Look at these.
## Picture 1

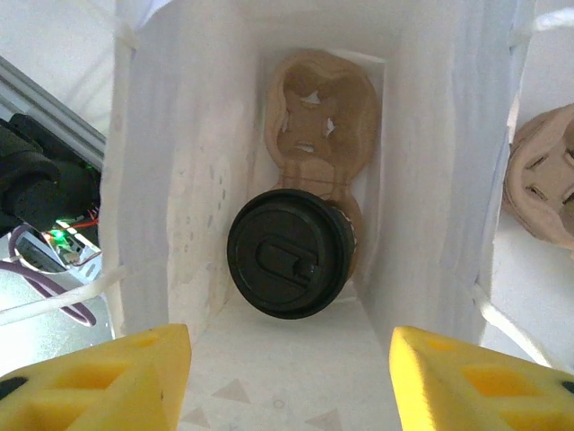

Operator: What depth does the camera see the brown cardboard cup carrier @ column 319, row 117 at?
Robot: Somewhere near 33.9 cm.
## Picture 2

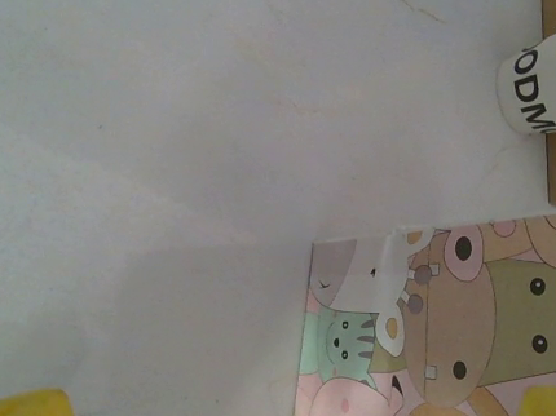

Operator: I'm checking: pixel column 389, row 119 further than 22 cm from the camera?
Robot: yes
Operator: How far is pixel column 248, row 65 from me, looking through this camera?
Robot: Maybe 24.8 cm.
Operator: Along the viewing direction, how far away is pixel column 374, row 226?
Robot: Around 28.5 cm.
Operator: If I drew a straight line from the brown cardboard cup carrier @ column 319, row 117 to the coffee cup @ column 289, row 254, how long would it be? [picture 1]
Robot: Close to 17.0 cm.
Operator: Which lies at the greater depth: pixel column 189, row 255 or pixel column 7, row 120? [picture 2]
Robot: It's pixel column 189, row 255.
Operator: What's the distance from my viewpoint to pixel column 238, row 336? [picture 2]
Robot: About 22.7 cm from the camera.
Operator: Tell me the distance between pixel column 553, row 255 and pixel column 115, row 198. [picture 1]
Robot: Roughly 40.3 cm in a straight line.
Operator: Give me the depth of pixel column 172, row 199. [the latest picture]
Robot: It's 21.7 cm away.
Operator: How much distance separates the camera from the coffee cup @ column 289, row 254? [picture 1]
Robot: Close to 22.1 cm.
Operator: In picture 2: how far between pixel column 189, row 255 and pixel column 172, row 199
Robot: They're about 2.5 cm apart.
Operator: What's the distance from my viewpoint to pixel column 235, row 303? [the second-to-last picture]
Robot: Roughly 24.6 cm from the viewpoint.
